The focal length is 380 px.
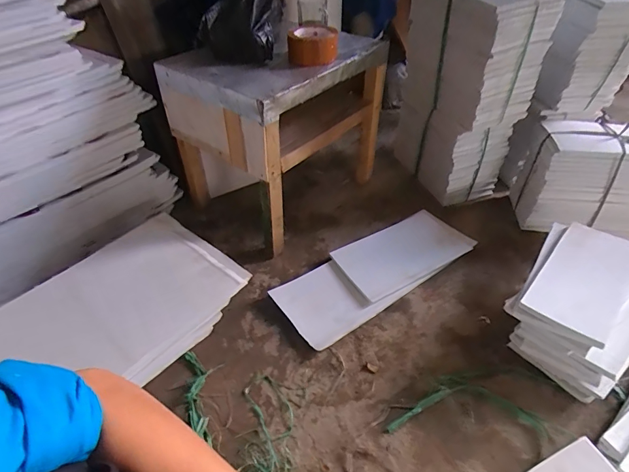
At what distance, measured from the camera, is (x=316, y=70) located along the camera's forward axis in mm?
763

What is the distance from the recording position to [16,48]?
68.1cm

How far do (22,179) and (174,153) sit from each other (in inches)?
12.67

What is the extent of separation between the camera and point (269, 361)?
2.350 feet

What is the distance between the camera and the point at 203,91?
0.747m

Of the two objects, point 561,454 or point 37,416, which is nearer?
point 37,416

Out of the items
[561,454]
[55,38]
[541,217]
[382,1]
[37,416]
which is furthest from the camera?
[382,1]

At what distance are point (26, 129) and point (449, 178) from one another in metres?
0.940

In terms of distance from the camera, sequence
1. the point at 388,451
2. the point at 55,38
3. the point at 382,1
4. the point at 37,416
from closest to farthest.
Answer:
the point at 37,416, the point at 388,451, the point at 55,38, the point at 382,1

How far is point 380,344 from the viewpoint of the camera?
73.3 cm

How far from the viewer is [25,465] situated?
236 mm

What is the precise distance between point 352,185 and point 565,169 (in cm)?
52.8

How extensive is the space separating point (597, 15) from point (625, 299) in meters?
0.579

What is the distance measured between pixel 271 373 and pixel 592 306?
0.547 meters

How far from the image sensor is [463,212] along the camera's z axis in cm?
103.4

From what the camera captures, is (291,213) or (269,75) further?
(291,213)

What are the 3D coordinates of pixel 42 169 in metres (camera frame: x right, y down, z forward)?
(-0.548, -0.134, 0.773)

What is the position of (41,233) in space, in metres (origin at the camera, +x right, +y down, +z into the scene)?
(-0.555, -0.005, 0.781)

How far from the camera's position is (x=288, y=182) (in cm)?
111.3

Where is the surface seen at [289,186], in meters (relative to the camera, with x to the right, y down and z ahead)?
(-0.072, -0.142, 1.103)

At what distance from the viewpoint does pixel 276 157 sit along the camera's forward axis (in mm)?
752

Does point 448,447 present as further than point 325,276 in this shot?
No

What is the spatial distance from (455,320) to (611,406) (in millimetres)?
275
